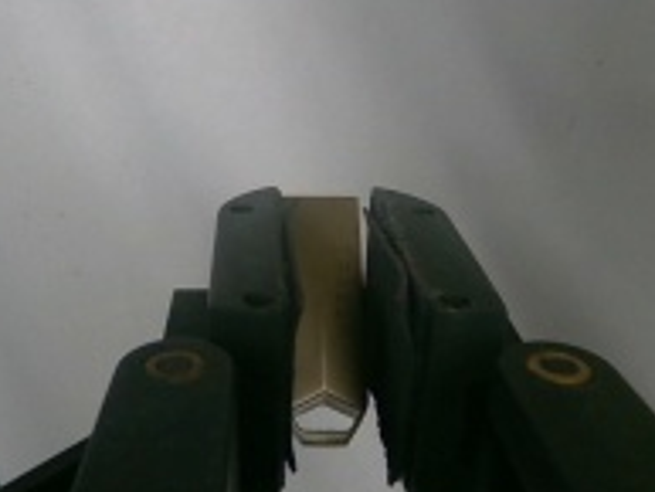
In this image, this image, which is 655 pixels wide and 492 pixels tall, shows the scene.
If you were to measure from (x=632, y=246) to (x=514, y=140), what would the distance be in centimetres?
3.2

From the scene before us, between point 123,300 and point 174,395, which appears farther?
point 123,300

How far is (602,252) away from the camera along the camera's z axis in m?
0.155

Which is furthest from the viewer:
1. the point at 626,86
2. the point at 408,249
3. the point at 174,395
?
the point at 626,86

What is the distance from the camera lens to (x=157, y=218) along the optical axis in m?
0.161

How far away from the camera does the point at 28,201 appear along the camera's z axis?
16.2 cm

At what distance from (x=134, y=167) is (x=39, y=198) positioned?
23 mm

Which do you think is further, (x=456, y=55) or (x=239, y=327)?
(x=456, y=55)

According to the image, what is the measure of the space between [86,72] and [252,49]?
0.038m

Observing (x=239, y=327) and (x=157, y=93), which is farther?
(x=157, y=93)

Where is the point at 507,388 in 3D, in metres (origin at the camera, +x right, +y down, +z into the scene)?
(0.016, 0.013, 0.069)

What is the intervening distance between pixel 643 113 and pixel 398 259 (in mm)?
94

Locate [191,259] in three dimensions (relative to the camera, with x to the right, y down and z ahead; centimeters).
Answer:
(-3.0, 0.3, 16.0)

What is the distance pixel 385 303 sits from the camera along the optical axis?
87 mm

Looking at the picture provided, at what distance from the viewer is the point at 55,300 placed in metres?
0.162

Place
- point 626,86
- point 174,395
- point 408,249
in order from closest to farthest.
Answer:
point 174,395 < point 408,249 < point 626,86

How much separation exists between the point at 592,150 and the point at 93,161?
0.349 feet

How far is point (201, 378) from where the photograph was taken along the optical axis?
6.7cm

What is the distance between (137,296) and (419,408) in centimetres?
9.8

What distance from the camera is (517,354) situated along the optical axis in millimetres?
74

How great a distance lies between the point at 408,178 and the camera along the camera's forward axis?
6.22 inches

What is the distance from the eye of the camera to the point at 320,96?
6.25 inches

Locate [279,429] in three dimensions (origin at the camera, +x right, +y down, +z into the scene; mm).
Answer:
(-5, 19, 77)
